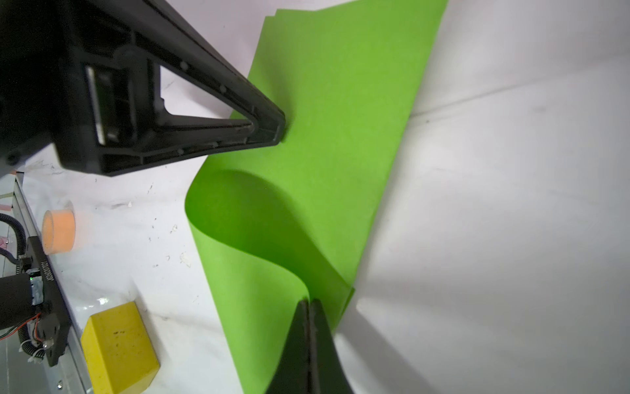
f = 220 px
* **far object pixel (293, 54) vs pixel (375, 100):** pixel (293, 54)
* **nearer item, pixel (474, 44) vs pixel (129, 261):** pixel (474, 44)
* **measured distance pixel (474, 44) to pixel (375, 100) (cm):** 3.5
